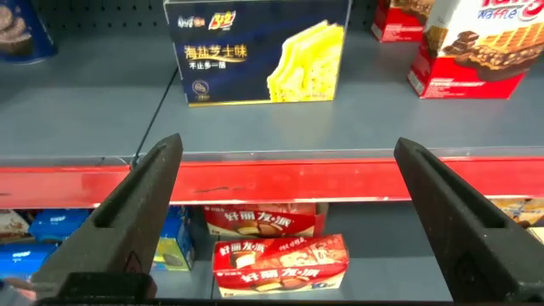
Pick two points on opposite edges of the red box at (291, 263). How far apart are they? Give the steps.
Physical size ~ 24.5 cm
Edge pixels: (212, 270), (349, 259)
Size in pixels = sqrt((349 - 212)**2 + (270 - 259)**2) = 137 px
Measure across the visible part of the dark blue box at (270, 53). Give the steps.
Physical size ~ 16.6 cm
Edge pixels: (174, 53), (342, 53)
Size in pixels = 342 - 174 = 168 px
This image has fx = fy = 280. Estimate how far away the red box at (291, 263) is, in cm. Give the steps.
Distance from the camera = focal length * physical size / size in pixels = 280 * 24.5 / 137 = 50.1 cm
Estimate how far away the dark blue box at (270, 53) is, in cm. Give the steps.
Distance from the camera = focal length * physical size / size in pixels = 280 * 16.6 / 168 = 27.7 cm
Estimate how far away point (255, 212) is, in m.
0.572
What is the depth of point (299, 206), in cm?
55.2
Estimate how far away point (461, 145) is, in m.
0.252
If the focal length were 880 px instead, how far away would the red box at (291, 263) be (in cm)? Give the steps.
Distance from the camera = focal length * physical size / size in pixels = 880 * 24.5 / 137 = 157.4 cm
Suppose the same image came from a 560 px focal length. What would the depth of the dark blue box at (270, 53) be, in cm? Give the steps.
Distance from the camera = focal length * physical size / size in pixels = 560 * 16.6 / 168 = 55.3 cm
